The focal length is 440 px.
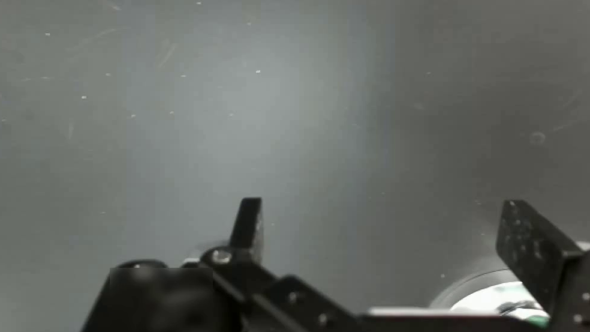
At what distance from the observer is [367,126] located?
1.114 ft

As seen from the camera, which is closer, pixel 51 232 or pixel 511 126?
pixel 511 126

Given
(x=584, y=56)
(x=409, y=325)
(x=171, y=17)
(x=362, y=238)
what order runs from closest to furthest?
(x=409, y=325) < (x=584, y=56) < (x=171, y=17) < (x=362, y=238)

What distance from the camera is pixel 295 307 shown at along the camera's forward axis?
0.089 meters

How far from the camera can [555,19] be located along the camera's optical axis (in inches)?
11.73

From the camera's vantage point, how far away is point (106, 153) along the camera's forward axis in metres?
0.382

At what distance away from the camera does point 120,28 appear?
0.349 m

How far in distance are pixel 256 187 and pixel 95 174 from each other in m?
0.146

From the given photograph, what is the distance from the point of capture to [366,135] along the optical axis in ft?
1.121

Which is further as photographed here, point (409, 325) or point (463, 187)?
point (463, 187)

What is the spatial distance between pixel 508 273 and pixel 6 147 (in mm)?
442

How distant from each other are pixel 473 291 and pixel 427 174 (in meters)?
0.100

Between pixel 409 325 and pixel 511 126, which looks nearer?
pixel 409 325

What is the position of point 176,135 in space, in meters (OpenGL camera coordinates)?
(-0.098, 0.025, -0.367)

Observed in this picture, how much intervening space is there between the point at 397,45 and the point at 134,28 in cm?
20.4

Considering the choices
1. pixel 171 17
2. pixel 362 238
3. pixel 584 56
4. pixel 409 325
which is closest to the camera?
pixel 409 325

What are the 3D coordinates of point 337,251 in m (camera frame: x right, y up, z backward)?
(0.036, -0.073, -0.374)

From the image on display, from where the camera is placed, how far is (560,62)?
30.5 centimetres

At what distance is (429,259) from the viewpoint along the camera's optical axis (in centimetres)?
36.3

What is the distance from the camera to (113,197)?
0.394m

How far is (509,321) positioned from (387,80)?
25.4cm

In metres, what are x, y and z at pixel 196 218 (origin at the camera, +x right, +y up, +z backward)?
(-0.086, -0.046, -0.387)

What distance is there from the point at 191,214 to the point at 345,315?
0.315 meters
